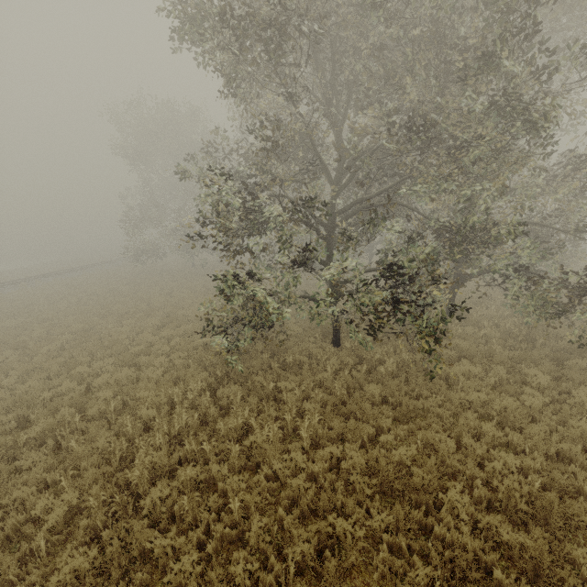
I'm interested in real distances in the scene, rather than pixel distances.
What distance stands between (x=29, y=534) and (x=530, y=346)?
49.1ft

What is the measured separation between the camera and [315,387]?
953cm

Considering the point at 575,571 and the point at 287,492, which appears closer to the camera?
the point at 575,571

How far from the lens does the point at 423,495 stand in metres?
5.63

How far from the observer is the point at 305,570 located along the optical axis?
15.9ft

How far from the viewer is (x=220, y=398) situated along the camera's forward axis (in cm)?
918

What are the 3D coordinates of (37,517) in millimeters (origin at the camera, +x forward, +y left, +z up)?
(5840, 5101, -4462)

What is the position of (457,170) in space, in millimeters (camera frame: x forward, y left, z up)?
(7469, -4166, 3139)

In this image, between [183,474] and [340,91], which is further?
[340,91]

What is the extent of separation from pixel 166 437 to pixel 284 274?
17.2 feet

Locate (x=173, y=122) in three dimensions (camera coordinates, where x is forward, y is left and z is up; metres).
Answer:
(27.06, 11.04, 15.77)

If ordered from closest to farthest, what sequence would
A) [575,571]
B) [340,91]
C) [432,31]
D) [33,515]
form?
[575,571], [33,515], [432,31], [340,91]

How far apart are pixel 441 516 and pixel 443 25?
11611 mm

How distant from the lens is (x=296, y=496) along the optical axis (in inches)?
233

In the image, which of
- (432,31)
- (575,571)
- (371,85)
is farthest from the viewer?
(371,85)

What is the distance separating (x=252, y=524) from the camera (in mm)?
5199

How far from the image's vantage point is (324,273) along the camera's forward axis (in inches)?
310

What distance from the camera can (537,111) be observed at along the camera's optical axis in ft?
21.7

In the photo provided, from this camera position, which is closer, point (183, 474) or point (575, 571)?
point (575, 571)

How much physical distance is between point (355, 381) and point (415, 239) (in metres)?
4.81

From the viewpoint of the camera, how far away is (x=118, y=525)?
17.9 feet
